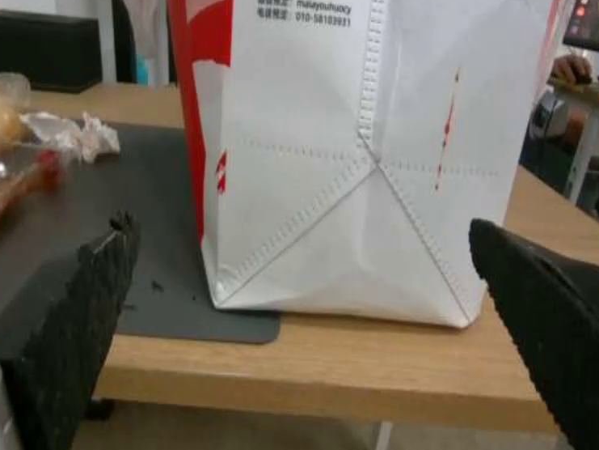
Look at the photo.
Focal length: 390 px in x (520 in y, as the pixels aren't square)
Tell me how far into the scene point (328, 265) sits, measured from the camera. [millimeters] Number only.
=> 277
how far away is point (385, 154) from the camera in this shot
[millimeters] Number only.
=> 257
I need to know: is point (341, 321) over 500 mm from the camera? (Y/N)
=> N.
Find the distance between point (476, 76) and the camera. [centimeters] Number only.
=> 24.9
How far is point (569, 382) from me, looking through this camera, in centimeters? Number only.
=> 8.6
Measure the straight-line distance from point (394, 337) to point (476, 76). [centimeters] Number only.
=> 14.6
